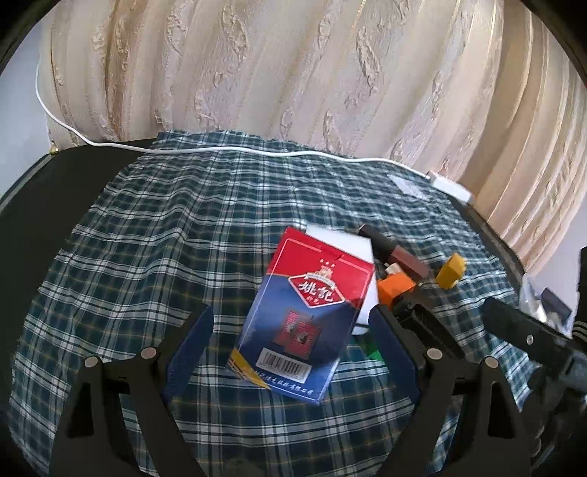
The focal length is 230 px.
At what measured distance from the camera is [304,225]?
9.31 inches

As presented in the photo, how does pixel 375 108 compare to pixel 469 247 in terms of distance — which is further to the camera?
pixel 375 108

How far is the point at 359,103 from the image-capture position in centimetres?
36.1

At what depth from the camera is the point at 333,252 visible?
12.8cm

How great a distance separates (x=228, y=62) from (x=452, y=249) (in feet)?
1.566

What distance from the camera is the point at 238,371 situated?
108 mm

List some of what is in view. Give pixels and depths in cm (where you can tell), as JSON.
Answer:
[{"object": "white cable", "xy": [230, 149]}, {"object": "orange brick", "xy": [394, 286], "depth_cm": 16.1}, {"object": "checked cloth", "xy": [147, 257], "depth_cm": 16.7}, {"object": "yellow brick", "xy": [451, 272], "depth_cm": 20.0}, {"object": "clear bowl", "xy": [535, 298]}, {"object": "white block", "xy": [341, 242]}]

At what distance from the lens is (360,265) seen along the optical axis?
0.127 metres

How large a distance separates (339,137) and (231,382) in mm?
456

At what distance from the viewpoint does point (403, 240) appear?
264 mm

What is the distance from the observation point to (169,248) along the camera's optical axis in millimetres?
165

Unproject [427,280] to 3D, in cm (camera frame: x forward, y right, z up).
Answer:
(21.9, 15.7, -4.0)

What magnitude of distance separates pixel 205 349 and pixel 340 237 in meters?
0.139

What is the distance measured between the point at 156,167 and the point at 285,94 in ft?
0.823

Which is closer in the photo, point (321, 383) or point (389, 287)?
point (321, 383)

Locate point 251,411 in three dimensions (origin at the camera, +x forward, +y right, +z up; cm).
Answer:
(10.4, -2.2, -9.6)

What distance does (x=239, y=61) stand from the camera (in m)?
0.280

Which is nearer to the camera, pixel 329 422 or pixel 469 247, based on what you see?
pixel 329 422
